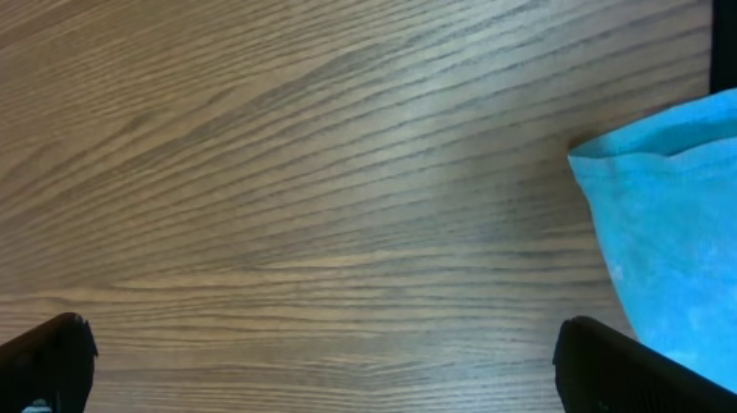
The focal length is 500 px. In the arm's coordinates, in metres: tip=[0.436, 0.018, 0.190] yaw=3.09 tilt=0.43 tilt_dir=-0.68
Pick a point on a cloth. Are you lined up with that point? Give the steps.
Cloth: at (685, 176)
Spot straight below the gripper: (448, 164)
Gap right in the picture ≈ 0.109 m
Gap up in the picture ≈ 0.006 m (as if seen from straight overhead; perspective puts the point's pixel below the landing spot)
Picture right, in the arm's axes = (cos(yaw), sin(yaw)) = (cos(3.09), sin(3.09)) = (-0.999, 0.052)
Picture up, in the arm's axes = (-sin(yaw), cos(yaw)) = (-0.052, -0.999)
Move = gap right · picture right + gap up · picture up = 0.109 · (-0.999, 0.052) + 0.006 · (-0.052, -0.999) = (-0.109, 0.000) m
Target = tip + move = (0.436, 0.018) + (-0.109, 0.000) = (0.327, 0.018) m
Distance to move = √((-0.109)² + 0.000²) = 0.109 m
Lined up (within 0.02 m)? 0.109 ≥ 0.02, so no
